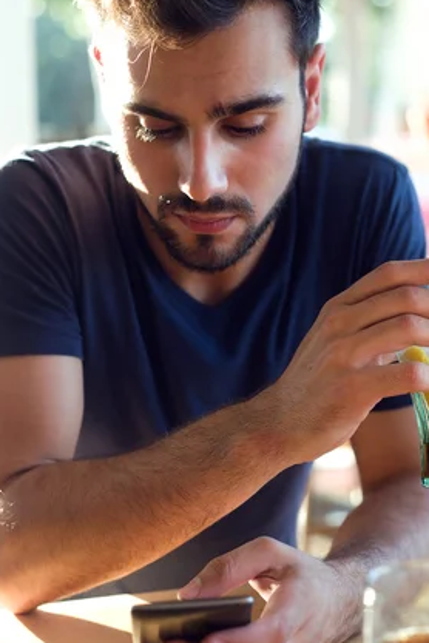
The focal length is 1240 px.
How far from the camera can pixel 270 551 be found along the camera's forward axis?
1.14 metres

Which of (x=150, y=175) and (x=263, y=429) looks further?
(x=150, y=175)

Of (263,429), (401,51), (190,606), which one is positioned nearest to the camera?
(190,606)

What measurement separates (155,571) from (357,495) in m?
2.23

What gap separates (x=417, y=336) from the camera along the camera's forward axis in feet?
3.69

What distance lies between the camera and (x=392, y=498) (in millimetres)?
1529

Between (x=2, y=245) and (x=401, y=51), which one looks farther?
(x=401, y=51)

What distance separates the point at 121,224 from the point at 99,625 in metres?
0.62

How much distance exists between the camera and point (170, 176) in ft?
4.85

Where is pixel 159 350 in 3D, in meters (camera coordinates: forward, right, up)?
(1.63, -0.07, -0.04)

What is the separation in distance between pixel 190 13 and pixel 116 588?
787 mm

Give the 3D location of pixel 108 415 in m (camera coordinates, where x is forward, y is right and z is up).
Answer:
(1.65, -0.14, -0.12)

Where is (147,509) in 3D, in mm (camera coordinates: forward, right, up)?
(1290, -70, -196)

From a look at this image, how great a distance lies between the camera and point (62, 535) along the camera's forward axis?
4.29 ft

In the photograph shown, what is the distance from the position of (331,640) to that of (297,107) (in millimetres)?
699

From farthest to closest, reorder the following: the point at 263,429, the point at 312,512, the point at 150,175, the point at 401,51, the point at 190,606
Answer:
the point at 401,51, the point at 312,512, the point at 150,175, the point at 263,429, the point at 190,606

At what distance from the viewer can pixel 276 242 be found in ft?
5.62

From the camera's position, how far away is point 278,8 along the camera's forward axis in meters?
1.51

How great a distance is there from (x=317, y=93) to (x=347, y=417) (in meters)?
0.61

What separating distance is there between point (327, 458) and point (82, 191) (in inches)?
89.9

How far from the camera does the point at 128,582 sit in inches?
67.7

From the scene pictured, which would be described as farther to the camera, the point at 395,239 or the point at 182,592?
the point at 395,239

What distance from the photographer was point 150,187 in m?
1.51
